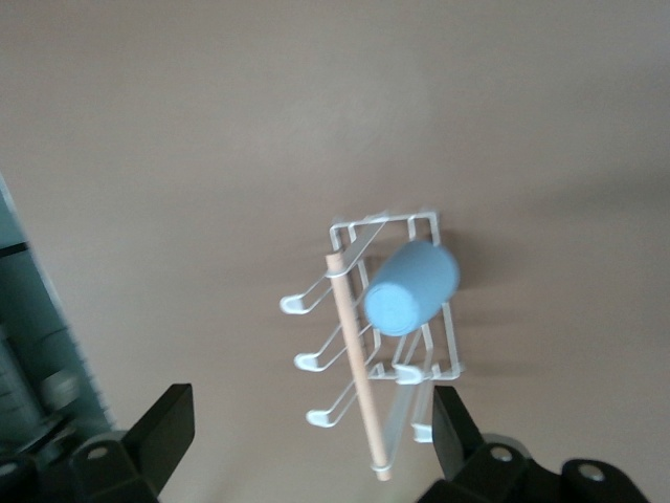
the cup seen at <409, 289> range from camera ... 35.6 centimetres
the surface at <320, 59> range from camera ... 46.8 centimetres
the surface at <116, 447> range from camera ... 10.9 centimetres
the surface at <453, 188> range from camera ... 46.8 centimetres
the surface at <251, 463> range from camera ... 76.4 centimetres
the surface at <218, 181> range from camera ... 57.2 centimetres
